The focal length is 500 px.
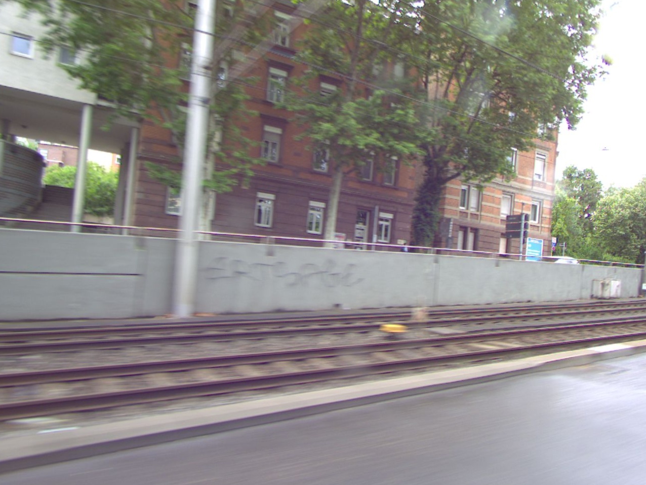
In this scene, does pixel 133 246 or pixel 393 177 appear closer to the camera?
pixel 133 246

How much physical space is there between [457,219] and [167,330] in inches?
1198

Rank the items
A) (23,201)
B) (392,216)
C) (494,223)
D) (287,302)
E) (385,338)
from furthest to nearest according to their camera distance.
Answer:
(494,223) → (392,216) → (23,201) → (287,302) → (385,338)

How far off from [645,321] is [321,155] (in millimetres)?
16151

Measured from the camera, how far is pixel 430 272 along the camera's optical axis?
17.2 metres

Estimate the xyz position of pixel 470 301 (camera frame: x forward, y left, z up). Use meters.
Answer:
(16.83, -4.95, -1.90)

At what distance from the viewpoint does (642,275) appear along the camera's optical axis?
27.0 meters

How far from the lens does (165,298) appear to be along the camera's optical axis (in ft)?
39.5

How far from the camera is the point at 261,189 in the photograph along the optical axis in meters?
29.8

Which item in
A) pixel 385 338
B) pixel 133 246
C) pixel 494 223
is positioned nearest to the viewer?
pixel 385 338

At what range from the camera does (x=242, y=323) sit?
11113 millimetres

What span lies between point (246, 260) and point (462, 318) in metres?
5.83

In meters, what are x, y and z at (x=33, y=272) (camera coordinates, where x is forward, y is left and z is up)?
(10.49, 6.17, -0.61)

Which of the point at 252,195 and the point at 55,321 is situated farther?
the point at 252,195

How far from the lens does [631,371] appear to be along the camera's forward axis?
22.2ft

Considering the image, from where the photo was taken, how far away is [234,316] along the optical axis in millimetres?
11738

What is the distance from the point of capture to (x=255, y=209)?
36.6 meters

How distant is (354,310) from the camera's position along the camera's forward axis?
13.7 m

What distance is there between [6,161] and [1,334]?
21.4m

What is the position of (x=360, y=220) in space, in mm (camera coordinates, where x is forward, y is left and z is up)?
(33454, -2491, 1400)

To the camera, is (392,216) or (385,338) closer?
(385,338)

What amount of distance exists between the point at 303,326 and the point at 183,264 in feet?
11.6

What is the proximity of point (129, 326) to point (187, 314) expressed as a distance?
1.78 metres
